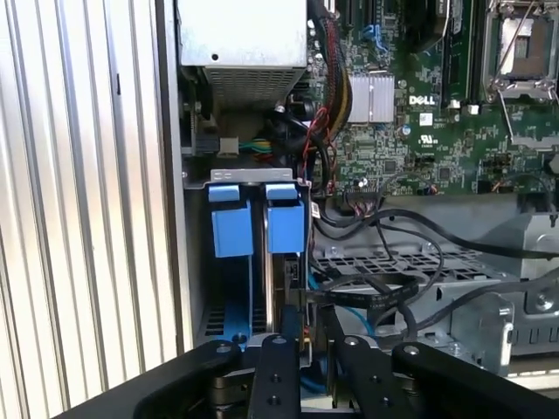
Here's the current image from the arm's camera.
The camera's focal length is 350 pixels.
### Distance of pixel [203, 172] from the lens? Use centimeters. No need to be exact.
It's 20cm away.

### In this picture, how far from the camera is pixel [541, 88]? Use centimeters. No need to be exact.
34cm.

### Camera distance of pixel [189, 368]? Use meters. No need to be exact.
Maybe 0.10m.

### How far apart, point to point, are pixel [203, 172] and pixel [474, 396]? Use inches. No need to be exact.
Estimated: 6in.

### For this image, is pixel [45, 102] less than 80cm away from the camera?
Yes.

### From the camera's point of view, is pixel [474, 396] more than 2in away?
Yes.

